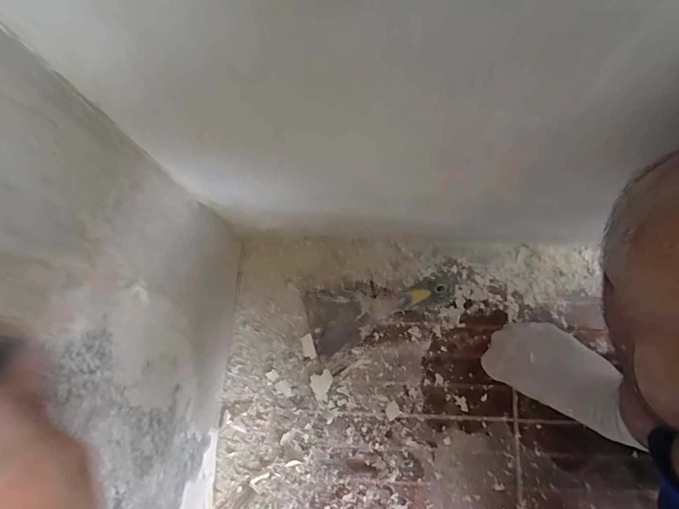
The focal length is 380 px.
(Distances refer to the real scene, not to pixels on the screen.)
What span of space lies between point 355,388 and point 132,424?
0.278m

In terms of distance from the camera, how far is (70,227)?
24.4 centimetres

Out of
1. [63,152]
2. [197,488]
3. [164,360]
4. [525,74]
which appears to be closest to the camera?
[525,74]

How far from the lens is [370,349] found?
1.730ft

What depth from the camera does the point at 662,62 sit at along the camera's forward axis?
0.182 meters

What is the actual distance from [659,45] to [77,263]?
1.118 ft

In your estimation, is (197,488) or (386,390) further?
(386,390)

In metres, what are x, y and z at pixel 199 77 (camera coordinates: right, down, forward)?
(-0.077, -0.099, 0.220)

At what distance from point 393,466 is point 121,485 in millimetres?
320

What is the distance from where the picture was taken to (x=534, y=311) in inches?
20.89

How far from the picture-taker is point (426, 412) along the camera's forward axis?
0.508 metres

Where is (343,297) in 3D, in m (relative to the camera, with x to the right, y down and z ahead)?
(0.007, 0.061, 0.539)

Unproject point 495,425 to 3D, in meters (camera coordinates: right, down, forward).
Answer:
(0.211, 0.229, 0.500)

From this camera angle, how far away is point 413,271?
1.808ft

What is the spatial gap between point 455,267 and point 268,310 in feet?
0.906

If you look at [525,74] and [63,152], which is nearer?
[525,74]

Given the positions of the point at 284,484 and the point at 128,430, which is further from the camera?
the point at 284,484

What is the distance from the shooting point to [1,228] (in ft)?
0.654

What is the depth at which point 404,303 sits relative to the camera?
0.519 m

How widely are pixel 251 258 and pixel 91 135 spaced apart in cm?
32.4

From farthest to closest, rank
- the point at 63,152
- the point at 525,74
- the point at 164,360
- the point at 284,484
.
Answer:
the point at 284,484 > the point at 164,360 > the point at 63,152 > the point at 525,74

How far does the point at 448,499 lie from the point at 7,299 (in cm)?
50.7

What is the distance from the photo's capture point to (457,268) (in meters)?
0.550
